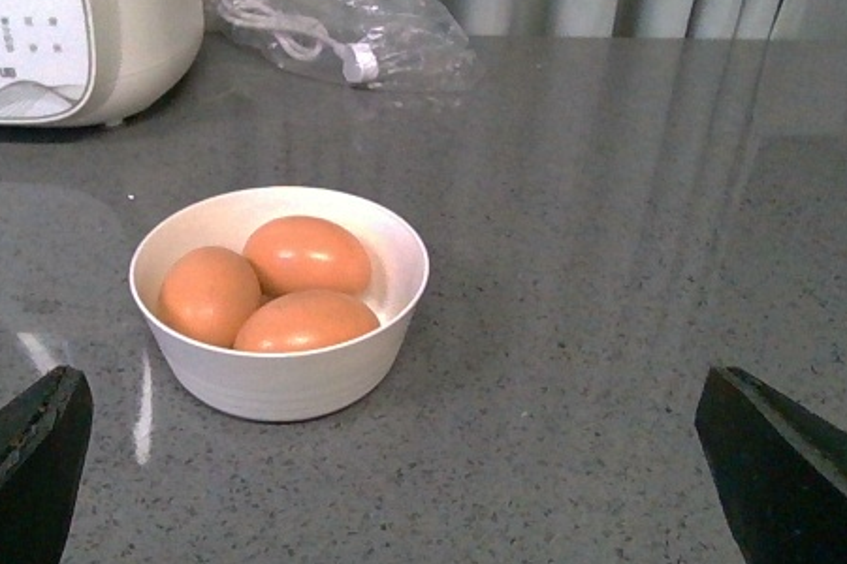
Along the gripper's pointing direction, the white bowl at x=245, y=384 lies ahead of the fingertips by 12.6 cm.
Taken left-right from the claw, the white bowl is located 3.5 cm to the left.
